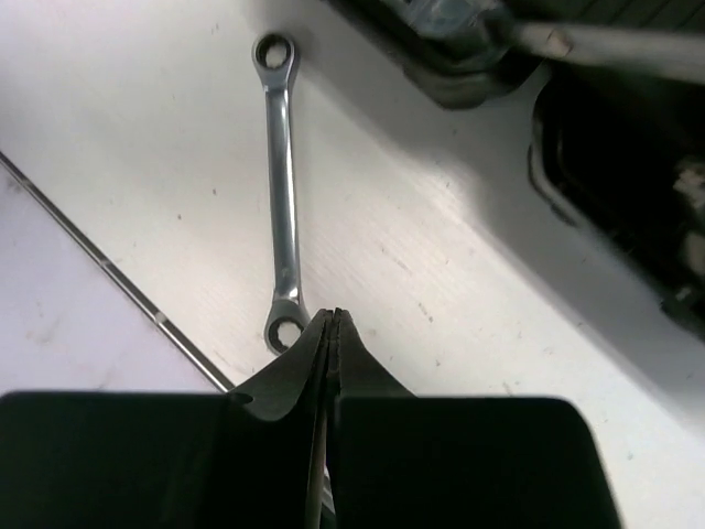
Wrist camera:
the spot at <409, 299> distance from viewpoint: 304 mm
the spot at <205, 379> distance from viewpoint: 334 mm
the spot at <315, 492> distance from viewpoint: 70 mm
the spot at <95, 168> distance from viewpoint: 338 mm
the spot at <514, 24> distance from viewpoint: 154 mm
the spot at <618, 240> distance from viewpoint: 186 mm
